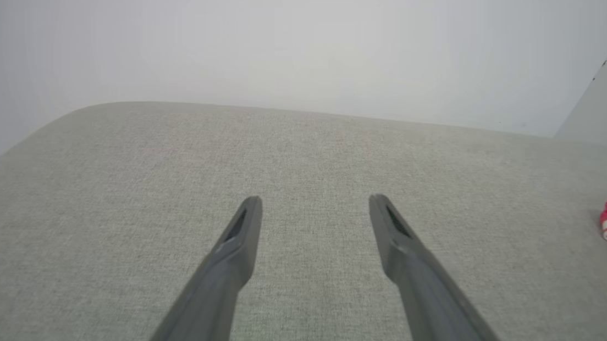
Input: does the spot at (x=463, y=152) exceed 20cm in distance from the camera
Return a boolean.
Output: True
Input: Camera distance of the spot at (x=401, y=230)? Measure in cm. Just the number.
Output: 8.2
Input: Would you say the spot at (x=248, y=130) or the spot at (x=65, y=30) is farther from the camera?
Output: spot at (x=65, y=30)
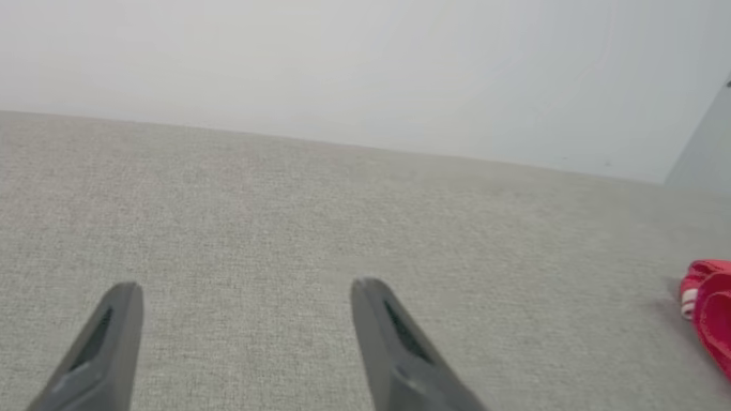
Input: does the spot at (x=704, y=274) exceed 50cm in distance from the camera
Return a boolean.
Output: False
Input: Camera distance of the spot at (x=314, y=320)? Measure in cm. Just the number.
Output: 27.4
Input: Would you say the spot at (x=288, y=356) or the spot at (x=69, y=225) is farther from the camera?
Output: spot at (x=69, y=225)
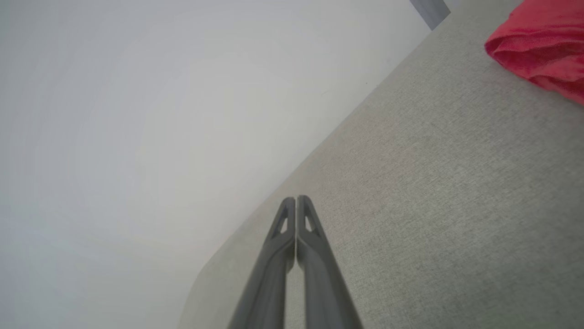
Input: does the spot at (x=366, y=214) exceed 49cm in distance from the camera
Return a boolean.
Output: False
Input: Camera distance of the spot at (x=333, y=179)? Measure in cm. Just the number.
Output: 31.8
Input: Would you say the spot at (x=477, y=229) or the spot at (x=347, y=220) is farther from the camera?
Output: spot at (x=347, y=220)
